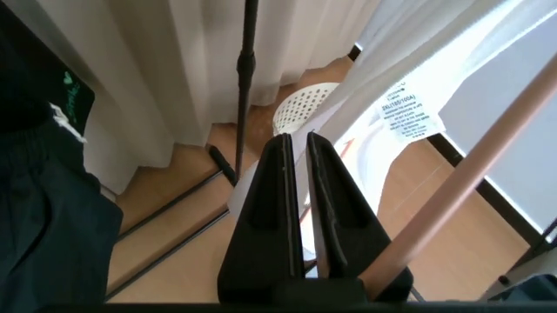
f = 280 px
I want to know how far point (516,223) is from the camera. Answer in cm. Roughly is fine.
128cm
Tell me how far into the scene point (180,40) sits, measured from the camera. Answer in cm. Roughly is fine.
71cm
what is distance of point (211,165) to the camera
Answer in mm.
1266mm
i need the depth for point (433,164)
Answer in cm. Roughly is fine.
139cm
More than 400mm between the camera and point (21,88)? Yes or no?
No
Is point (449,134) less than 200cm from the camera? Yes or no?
Yes
